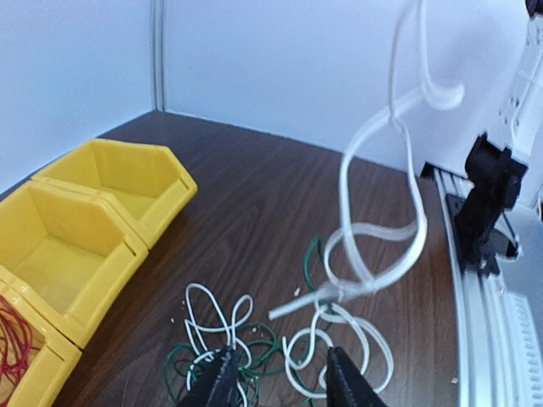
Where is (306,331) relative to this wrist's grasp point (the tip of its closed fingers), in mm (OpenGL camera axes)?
(24, -55, -149)

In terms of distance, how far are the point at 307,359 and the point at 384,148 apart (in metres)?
0.495

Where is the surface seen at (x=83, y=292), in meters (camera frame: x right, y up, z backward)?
(-0.161, -0.067, -0.191)

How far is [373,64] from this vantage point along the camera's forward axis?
1.625 feet

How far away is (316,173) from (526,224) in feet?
1.450

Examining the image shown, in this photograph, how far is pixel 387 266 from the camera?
0.317m

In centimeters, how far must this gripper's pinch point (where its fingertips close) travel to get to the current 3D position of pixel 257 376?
13.8

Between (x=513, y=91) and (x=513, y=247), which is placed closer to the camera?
(x=513, y=91)

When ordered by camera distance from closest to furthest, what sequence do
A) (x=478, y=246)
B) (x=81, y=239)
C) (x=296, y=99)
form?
(x=81, y=239) → (x=478, y=246) → (x=296, y=99)

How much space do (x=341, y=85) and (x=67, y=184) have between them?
51.7cm

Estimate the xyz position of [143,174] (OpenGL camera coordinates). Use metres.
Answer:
(-0.180, 0.051, -0.350)

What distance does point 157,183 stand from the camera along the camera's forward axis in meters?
0.354

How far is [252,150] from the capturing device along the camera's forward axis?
520mm

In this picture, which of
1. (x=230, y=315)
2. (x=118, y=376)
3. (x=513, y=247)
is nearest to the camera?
(x=118, y=376)

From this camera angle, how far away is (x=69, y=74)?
1.399 ft

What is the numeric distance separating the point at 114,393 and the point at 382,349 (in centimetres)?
23.5

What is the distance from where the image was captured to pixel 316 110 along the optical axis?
0.590 meters

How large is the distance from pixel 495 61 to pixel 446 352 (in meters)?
0.535

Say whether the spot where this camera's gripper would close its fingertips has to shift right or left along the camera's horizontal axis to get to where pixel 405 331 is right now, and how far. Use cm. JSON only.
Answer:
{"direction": "right", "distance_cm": 12.4}

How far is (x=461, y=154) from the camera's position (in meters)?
0.526

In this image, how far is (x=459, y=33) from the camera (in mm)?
397

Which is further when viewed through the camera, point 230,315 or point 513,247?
point 513,247

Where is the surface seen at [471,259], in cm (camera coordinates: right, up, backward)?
(26.0, -6.4, -32.2)

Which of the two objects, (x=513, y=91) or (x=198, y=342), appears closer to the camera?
(x=198, y=342)

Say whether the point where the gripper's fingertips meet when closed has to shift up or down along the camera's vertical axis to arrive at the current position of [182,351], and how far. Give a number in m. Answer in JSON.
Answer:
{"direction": "down", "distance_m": 0.065}

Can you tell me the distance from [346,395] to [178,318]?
8.38 inches

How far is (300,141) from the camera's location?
1.897 feet
